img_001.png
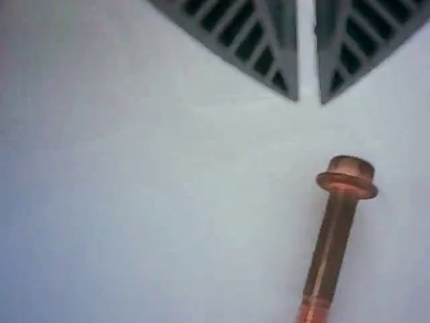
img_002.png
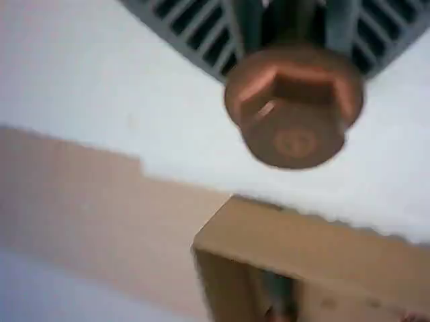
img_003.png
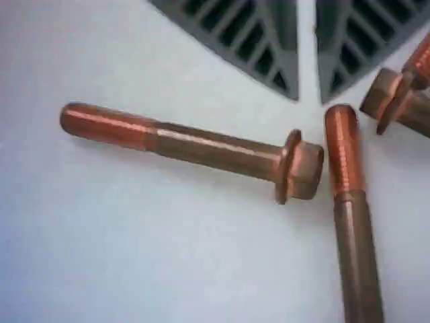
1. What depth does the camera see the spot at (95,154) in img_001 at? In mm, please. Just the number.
234
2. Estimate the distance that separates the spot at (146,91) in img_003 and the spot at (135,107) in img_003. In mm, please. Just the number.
12
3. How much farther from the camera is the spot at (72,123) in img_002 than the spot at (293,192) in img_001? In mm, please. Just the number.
46
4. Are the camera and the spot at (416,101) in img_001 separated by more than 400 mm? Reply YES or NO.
NO
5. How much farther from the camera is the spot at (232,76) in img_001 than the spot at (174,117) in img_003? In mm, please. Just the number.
31
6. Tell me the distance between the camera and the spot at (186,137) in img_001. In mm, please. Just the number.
225
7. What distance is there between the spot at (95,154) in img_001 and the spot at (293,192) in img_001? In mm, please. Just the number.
153
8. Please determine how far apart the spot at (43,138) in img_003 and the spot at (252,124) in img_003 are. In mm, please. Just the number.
123
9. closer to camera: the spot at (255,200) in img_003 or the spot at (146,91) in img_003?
spot at (146,91) in img_003
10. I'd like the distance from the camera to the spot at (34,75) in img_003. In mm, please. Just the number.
168
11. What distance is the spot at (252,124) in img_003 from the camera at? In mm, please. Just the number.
179
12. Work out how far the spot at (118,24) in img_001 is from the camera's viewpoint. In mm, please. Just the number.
205
